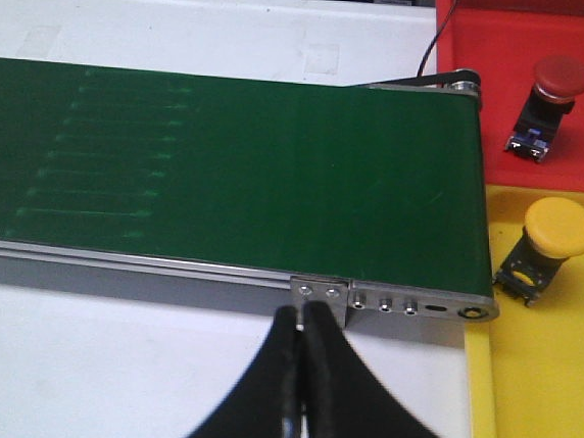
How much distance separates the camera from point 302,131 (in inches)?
13.17

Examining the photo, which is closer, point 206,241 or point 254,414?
point 254,414

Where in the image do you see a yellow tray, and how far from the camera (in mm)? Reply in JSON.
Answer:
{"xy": [546, 382], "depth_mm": 313}

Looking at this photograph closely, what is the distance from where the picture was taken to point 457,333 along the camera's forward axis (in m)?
0.333

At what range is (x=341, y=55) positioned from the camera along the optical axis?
1.561 ft

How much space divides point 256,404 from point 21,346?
32.2 centimetres

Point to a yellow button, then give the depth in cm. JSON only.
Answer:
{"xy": [556, 230], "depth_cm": 28.1}

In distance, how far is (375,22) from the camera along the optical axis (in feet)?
1.633

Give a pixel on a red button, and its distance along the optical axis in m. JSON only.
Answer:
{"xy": [558, 80], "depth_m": 0.341}

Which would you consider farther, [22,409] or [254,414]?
[22,409]

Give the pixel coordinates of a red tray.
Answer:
[485,97]

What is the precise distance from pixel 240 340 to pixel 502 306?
17.7 centimetres

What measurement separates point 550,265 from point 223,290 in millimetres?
212

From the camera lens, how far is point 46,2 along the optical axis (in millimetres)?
532

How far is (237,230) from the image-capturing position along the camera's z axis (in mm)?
297

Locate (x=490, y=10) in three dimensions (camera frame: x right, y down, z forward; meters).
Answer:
(0.197, -0.207, 0.496)

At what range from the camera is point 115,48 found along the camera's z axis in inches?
19.33

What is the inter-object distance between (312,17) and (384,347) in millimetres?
339

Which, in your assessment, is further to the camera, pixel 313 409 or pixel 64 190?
pixel 64 190

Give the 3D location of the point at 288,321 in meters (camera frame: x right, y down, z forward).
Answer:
(-0.001, 0.021, 0.106)

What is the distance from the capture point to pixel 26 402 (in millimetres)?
323
